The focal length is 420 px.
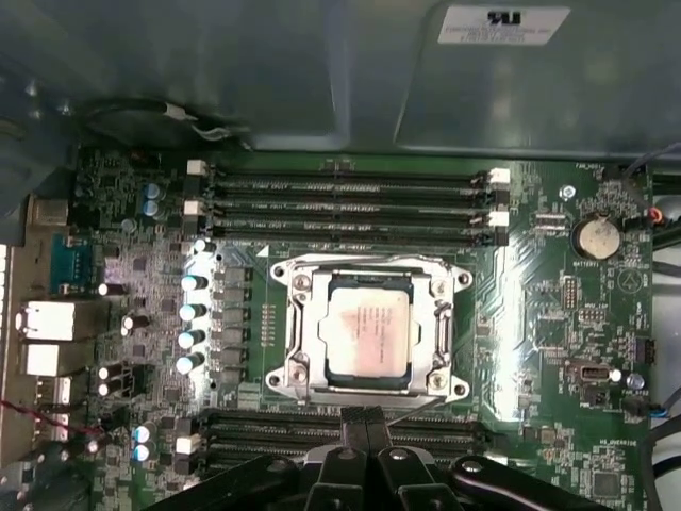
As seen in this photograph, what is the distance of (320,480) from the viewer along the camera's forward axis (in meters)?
0.094

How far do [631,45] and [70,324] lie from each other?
236mm

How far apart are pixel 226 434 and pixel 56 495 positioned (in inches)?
3.35

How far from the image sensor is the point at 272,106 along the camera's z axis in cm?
17.4

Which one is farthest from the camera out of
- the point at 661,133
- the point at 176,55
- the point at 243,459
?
the point at 243,459

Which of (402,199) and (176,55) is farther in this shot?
(402,199)

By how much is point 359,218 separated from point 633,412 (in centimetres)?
16.8

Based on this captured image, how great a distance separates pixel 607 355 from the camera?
21.1 centimetres

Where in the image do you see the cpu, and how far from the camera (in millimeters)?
(367, 325), 208 millimeters

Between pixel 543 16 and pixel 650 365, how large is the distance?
0.187 meters

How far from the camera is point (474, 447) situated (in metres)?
0.205

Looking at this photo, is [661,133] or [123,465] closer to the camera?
[661,133]

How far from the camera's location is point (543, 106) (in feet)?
0.525

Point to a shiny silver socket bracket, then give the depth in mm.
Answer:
(367,276), 213 mm

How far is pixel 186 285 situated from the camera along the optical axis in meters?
0.212

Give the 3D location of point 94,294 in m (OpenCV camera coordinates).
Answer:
(-0.129, 0.018, 0.221)

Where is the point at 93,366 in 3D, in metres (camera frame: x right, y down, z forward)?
(-0.129, 0.056, 0.219)

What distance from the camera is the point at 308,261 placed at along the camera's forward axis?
214 mm

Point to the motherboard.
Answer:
(553,308)

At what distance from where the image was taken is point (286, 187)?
0.720 feet
